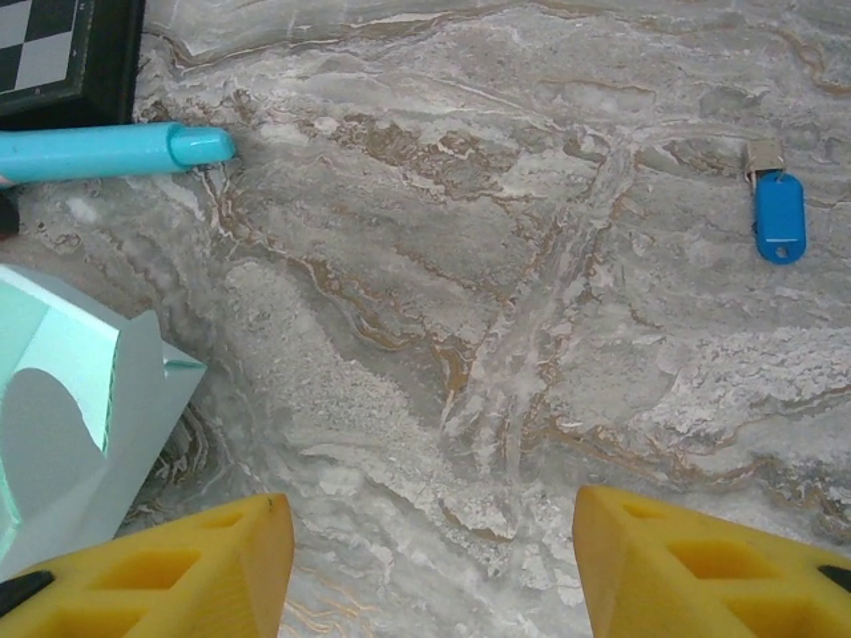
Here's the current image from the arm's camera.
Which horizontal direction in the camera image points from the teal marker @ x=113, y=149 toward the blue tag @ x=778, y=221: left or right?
right
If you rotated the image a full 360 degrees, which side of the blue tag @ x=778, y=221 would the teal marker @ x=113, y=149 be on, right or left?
left
